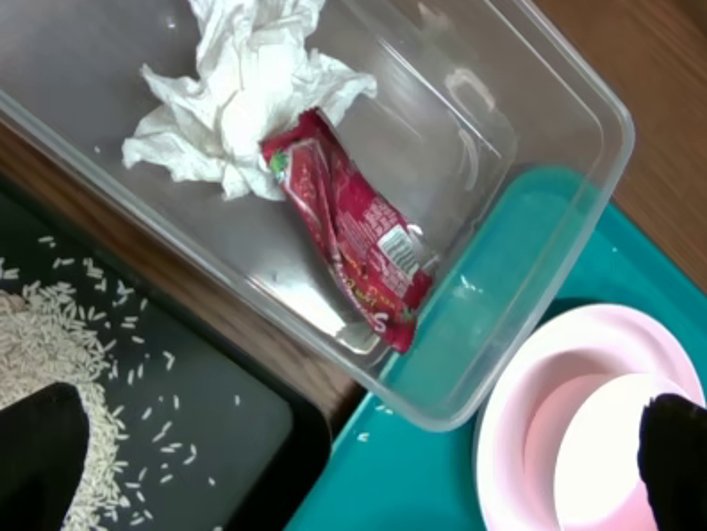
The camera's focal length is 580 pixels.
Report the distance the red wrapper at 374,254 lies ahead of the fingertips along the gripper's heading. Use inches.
8.2 in.

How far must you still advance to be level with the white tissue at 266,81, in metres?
0.205 m.

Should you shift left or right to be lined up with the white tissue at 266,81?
Left.

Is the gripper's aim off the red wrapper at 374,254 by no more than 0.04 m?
No.

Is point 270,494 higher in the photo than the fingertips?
No.

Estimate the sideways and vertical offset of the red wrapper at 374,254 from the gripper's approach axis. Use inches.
0.2 in right, 3.6 in down.

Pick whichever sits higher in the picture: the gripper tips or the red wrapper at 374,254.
The red wrapper at 374,254.

